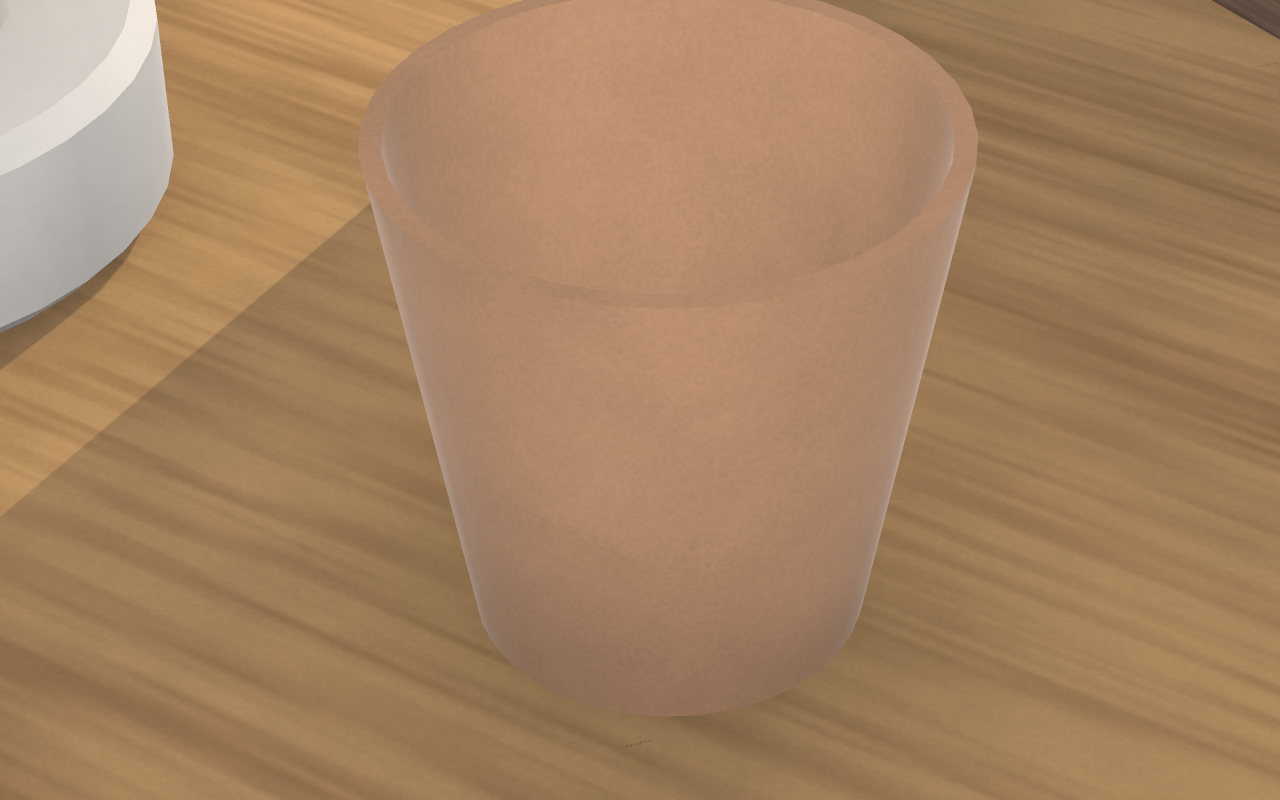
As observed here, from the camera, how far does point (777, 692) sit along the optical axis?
0.41 metres

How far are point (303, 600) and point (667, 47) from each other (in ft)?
0.31

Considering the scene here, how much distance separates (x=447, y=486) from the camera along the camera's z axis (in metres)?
0.41

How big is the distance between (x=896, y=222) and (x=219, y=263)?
13.9 centimetres

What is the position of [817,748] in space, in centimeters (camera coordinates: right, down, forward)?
(2.4, 4.7, 40.3)

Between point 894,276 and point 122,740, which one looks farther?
point 122,740

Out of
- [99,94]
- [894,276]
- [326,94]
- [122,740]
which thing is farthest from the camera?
[326,94]

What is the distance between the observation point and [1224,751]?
402 mm

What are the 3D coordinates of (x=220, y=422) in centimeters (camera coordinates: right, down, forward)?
(-6.5, 0.4, 46.3)

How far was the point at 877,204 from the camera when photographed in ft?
1.35

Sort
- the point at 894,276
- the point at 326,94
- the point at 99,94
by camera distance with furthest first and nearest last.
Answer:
the point at 326,94, the point at 99,94, the point at 894,276

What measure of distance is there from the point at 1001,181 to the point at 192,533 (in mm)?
160

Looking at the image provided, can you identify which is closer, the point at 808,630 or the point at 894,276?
the point at 894,276

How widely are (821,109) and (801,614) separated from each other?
7.1 centimetres

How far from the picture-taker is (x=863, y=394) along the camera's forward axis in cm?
37.7

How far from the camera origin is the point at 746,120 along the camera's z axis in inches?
16.59

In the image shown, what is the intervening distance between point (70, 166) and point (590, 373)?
0.14 m

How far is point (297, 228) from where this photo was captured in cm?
50.6

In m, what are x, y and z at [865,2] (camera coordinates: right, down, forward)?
(0.043, -0.076, 0.567)

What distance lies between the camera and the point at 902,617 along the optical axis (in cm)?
42.5

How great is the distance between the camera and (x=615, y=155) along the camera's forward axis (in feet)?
1.39

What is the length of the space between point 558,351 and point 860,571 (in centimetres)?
6.9
